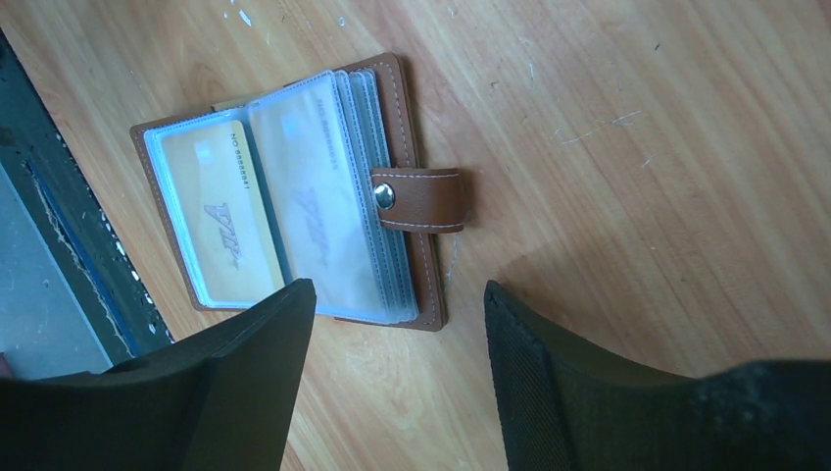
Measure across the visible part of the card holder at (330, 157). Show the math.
Real size ≈ 9.3 cm
Edge pixels: (277, 91), (342, 317)
Apparent size = √((342 − 277)² + (317 − 91)²) = 235 px
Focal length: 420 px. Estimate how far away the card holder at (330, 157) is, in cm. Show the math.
Depth = focal length × real size ÷ apparent size = 420 × 9.3 ÷ 235 = 16.6 cm
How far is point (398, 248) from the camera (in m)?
0.15
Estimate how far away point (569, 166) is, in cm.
12.6
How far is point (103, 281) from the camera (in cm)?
33.8
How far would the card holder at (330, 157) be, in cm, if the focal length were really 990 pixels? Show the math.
Depth = focal length × real size ÷ apparent size = 990 × 9.3 ÷ 235 = 39.2 cm
